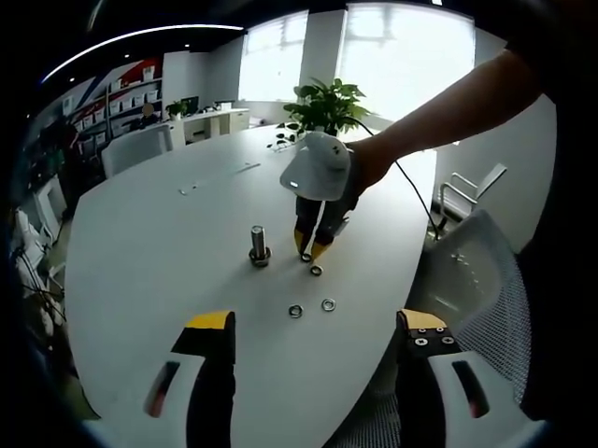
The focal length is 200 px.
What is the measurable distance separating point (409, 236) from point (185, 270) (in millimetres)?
456

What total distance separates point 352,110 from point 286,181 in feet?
2.562

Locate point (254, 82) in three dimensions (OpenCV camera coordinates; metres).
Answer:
(-1.048, -2.734, 2.861)

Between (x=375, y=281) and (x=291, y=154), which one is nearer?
(x=375, y=281)

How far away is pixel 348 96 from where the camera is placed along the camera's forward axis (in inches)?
29.53

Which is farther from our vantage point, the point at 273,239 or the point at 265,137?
the point at 265,137

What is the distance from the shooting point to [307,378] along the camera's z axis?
0.177 m

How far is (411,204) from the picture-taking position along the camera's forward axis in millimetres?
539

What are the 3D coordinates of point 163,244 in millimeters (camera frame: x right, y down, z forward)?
(-285, 31, 307)

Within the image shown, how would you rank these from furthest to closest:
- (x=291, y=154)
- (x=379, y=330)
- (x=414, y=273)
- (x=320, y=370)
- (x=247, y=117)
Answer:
(x=247, y=117), (x=291, y=154), (x=414, y=273), (x=379, y=330), (x=320, y=370)

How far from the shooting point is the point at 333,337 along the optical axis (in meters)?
0.223

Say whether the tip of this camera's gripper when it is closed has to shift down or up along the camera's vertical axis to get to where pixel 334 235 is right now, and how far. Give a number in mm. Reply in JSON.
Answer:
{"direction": "up", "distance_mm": 48}

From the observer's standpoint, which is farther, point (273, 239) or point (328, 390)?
point (273, 239)

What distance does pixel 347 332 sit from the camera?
0.755 ft

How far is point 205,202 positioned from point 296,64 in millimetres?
3175

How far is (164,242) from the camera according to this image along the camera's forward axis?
0.311 meters

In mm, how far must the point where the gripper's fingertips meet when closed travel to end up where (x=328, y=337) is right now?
135

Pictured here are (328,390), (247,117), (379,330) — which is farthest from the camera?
(247,117)

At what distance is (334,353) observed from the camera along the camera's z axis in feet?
0.676

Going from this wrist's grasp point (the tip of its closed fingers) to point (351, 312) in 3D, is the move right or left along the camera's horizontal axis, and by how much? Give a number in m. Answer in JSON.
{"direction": "right", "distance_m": 0.054}

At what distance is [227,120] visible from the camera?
8.142 ft

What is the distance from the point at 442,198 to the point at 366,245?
1204 mm

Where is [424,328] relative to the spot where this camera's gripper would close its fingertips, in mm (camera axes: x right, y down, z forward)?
(56, -6, -34)

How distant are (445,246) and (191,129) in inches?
128.00

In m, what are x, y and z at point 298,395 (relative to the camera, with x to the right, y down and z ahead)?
(-0.013, 0.183, 0.159)

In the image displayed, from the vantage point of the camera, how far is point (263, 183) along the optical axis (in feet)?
1.761

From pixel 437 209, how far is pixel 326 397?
157.8 cm
